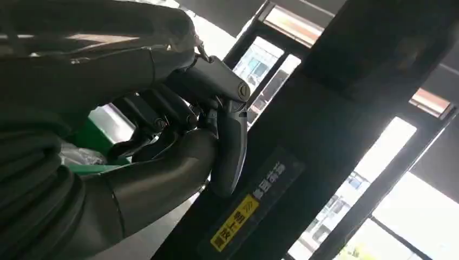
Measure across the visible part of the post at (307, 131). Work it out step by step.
Actual span ≈ 17.2 cm
Opposite edges: (270, 101), (353, 168)
Span in the image = √((353 - 270)² + (168 - 101)²) = 107 px
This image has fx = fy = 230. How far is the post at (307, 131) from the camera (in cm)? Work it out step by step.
Depth = focal length · actual span / span in the image = 230 · 17.2 / 107 = 37.0 cm
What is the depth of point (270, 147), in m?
0.396
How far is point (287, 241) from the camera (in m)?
0.368
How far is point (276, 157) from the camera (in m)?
0.391
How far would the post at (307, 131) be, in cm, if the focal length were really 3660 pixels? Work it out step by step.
Depth = focal length · actual span / span in the image = 3660 · 17.2 / 107 = 588.3 cm
